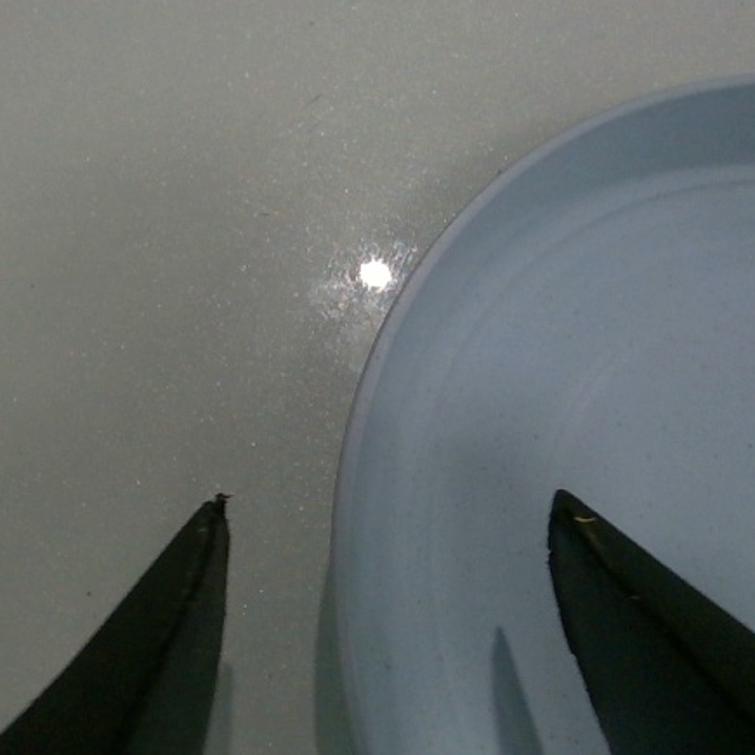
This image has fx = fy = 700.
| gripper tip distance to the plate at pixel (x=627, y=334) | 7.8 centimeters. |
